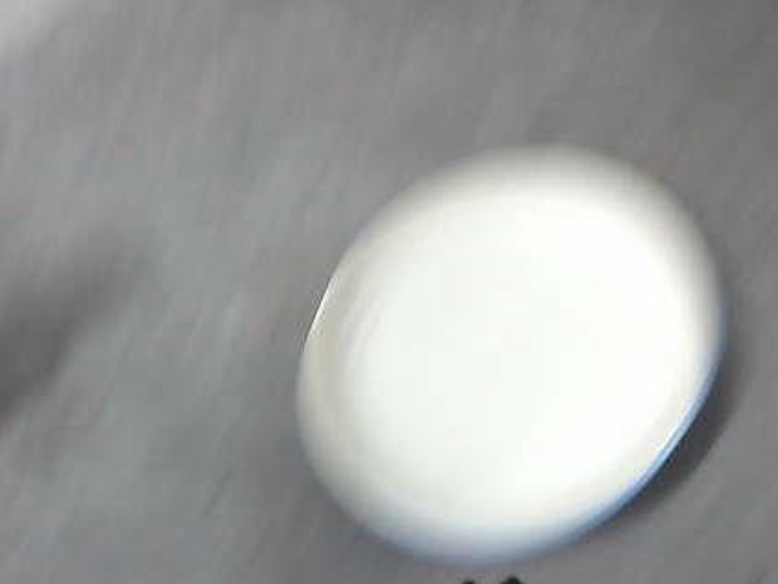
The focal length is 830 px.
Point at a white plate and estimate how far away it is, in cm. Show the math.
Position in the image: (509, 347)
Endpoints: (348, 512), (668, 193)
Size in the image = sqrt((668 - 348)**2 + (512 - 193)**2) = 452 px
Physical size ~ 26.0 cm
Distance from the camera = focal length * physical size / size in the image = 830 * 26.0 / 452 = 47.7 cm
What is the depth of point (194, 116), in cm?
62.3
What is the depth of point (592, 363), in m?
0.430
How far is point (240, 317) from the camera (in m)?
0.514
